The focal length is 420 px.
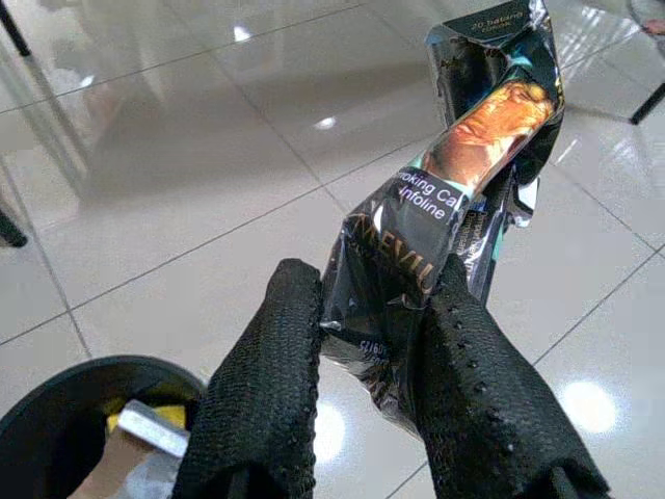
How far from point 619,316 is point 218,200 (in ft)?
2.775

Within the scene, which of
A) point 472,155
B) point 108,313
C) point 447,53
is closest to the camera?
point 472,155

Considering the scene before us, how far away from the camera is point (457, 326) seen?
70 mm

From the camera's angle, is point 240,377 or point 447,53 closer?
point 240,377

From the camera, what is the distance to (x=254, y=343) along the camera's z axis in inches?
2.60

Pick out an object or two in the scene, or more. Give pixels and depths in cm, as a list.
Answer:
- crumpled wrapper (457, 199): 7.7 cm

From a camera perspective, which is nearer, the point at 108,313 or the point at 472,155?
the point at 472,155

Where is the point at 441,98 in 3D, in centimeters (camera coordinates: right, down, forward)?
(3.5, -4.7, 13.3)

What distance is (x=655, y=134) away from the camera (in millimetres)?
1105

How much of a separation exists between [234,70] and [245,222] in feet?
1.535

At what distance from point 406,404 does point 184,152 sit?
944mm

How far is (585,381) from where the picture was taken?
29.92 inches

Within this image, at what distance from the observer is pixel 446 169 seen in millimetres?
80

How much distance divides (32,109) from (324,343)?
1145mm

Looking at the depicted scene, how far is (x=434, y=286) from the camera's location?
75 millimetres

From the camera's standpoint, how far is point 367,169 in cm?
95.7

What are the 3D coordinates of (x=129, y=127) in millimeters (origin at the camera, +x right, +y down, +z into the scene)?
(-456, -273, 952)

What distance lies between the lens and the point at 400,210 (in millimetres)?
76
